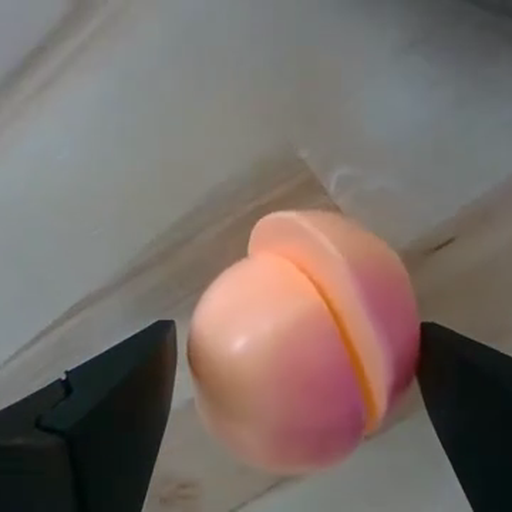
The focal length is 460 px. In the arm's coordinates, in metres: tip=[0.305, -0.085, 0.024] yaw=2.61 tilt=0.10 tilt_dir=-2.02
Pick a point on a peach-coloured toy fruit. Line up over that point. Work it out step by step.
Peach-coloured toy fruit: at (302, 346)
Going straight down, the gripper lands at: (296, 341)
Gap right in the picture ≈ 0.000 m
Gap up in the picture ≈ 0.007 m
Picture right, in the arm's axes = (cos(yaw), sin(yaw)) = (cos(2.61), sin(2.61)) = (-0.862, 0.507)
Picture up, in the arm's axes = (-sin(yaw), cos(yaw)) = (-0.507, -0.862)
Move = gap right · picture right + gap up · picture up = 0.000 · (-0.862, 0.507) + 0.007 · (-0.507, -0.862) = (-0.004, -0.006) m
Target = tip + move = (0.305, -0.085) + (-0.004, -0.006) = (0.301, -0.091) m
Length of the move = √((-0.004)² + (-0.006)²) = 0.007 m
Lined up before the move (within 0.02 m)? 0.007 < 0.02, so yes
